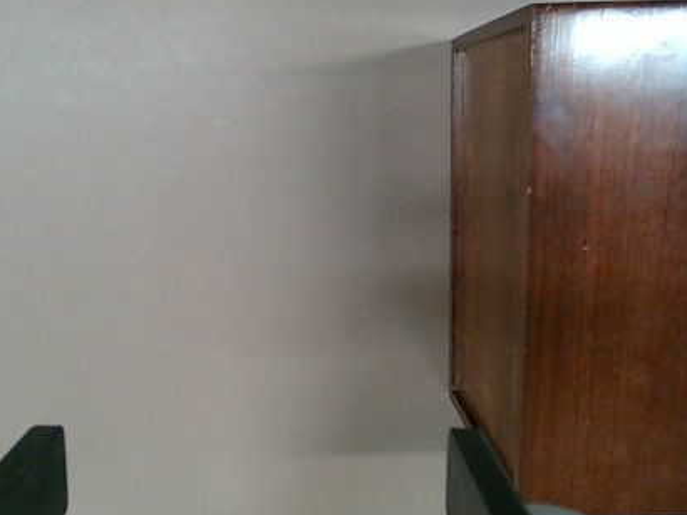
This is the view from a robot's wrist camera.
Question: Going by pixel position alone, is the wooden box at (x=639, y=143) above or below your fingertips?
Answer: above

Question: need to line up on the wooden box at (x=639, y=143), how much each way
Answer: right: 22.2 cm and up: 8.7 cm

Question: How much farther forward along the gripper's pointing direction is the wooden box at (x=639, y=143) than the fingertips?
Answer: 24.5 cm

